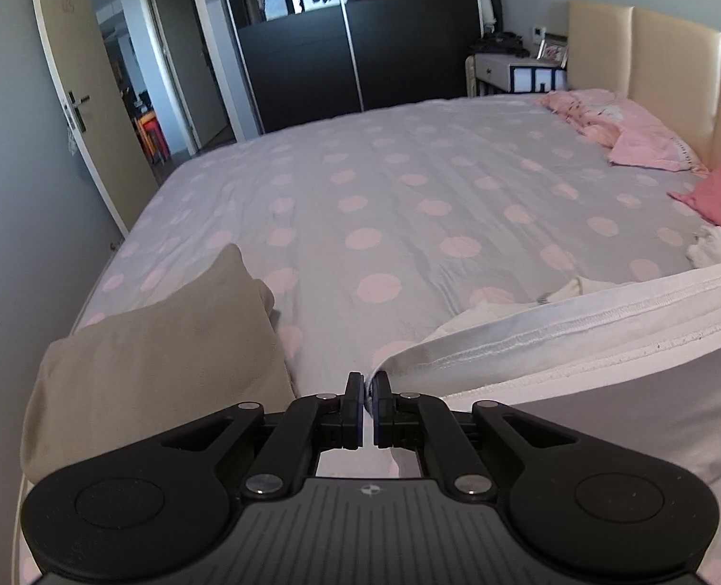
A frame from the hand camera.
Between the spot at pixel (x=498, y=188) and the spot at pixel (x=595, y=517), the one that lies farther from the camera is the spot at pixel (x=498, y=188).
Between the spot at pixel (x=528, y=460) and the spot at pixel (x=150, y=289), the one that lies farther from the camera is the spot at pixel (x=150, y=289).
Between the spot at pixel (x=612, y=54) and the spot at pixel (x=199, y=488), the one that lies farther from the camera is the spot at pixel (x=612, y=54).
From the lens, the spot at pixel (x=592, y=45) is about 1.022 metres away.
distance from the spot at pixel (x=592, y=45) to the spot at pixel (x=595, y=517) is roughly 1.777 metres
